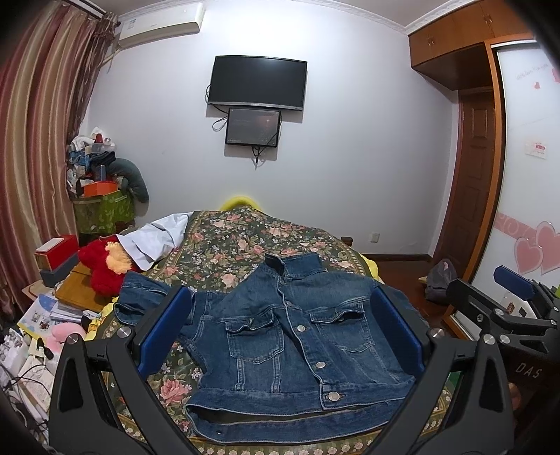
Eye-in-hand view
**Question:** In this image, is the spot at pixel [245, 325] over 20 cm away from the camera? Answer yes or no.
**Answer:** Yes

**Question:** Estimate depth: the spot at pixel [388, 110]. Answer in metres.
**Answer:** About 1.573 m

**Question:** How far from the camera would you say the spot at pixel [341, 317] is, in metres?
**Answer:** About 0.459 m

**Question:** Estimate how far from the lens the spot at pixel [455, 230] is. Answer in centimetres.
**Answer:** About 168.9 cm

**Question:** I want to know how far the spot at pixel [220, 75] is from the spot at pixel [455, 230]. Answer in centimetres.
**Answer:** About 261.2 cm

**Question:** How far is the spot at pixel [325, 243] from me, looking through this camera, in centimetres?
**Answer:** About 89.5 cm

